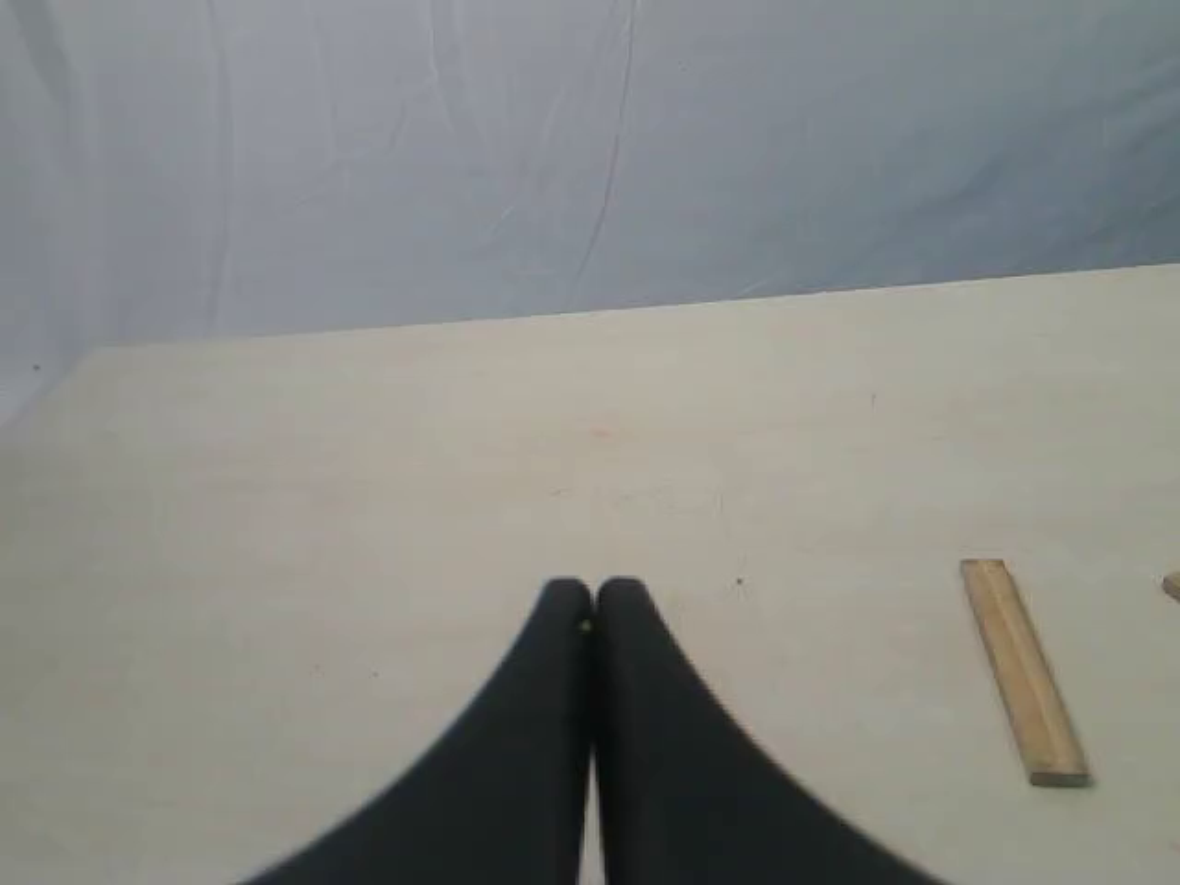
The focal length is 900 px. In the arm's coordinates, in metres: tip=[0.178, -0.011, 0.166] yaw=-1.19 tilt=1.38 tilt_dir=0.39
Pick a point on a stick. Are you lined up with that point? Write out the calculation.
Stick: at (1024, 670)
Where the gripper would land if lowered straight down: below the image
Offset right in the image ~ 0.153 m
Offset up in the image ~ 0.164 m
Image right, in the arm's axes = (cos(yaw), sin(yaw)) = (cos(-1.19), sin(-1.19)) = (0.372, -0.928)
Image up, in the arm's axes = (-sin(yaw), cos(yaw)) = (0.928, 0.372)
Move = offset right * image right + offset up * image up = 0.153 * (0.372, -0.928) + 0.164 * (0.928, 0.372) = (0.209, -0.081) m
Target = tip + move = (0.178, -0.011) + (0.209, -0.081) = (0.387, -0.092) m
Distance to move = sqrt(0.209**2 + (-0.081)**2) = 0.224 m
Lined up (within 0.02 m)? 0.224 >= 0.02, so no
